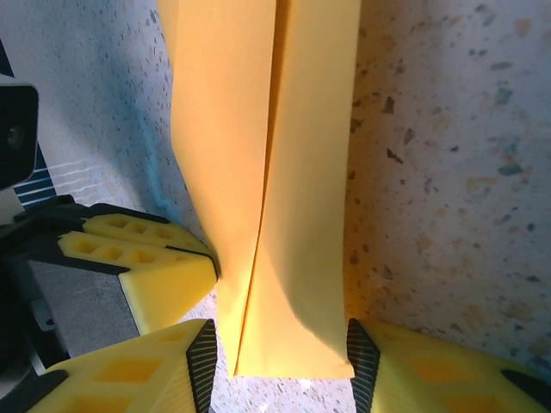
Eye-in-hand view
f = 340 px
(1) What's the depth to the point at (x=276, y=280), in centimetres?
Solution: 11.2 cm
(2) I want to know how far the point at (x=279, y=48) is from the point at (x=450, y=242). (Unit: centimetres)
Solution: 5.8 cm
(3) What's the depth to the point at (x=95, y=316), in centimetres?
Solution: 13.0 cm
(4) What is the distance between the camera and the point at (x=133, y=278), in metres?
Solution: 0.124 m
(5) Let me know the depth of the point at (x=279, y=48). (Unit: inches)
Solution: 3.2 in
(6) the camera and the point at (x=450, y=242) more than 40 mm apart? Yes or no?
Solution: yes
